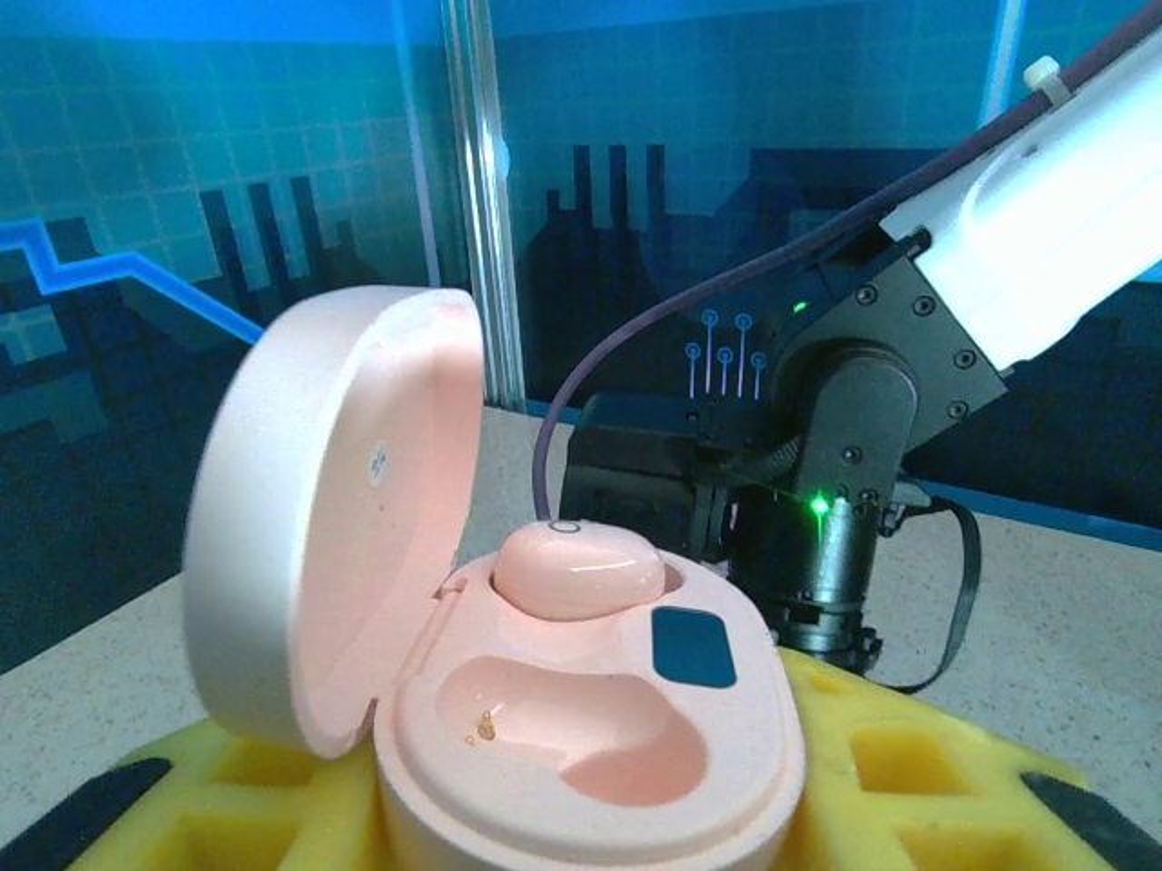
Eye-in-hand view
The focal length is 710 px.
Question: To keep the lid from colliding with the pink earbud at (563, 570), which sideways direction in the image should it not be moved, left or right?
Answer: right

Question: With view-space z negative in front of the camera, would the pink earbud at (563, 570) or the lid have a z of smaller magnitude? Answer the lid or the pink earbud at (563, 570).
Answer: the lid

Question: If the lid were moved slightly rightward in the frame, would it get farther from the pink earbud at (563, 570) in the image?
Answer: no

Question: If the camera were focused on the lid, would switching to the pink earbud at (563, 570) mean focusing farther away?
Answer: yes

